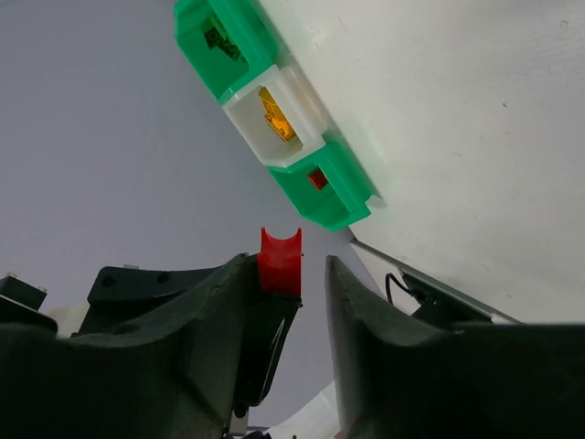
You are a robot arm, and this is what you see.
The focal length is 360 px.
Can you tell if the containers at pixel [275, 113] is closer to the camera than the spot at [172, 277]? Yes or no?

No.

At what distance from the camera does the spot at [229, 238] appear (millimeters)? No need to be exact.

747

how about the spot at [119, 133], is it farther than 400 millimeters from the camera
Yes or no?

Yes.

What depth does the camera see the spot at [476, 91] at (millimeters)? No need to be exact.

244

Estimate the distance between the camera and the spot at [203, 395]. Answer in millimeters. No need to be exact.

83

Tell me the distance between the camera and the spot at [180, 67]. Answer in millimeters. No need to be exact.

660

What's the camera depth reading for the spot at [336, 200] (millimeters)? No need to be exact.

603

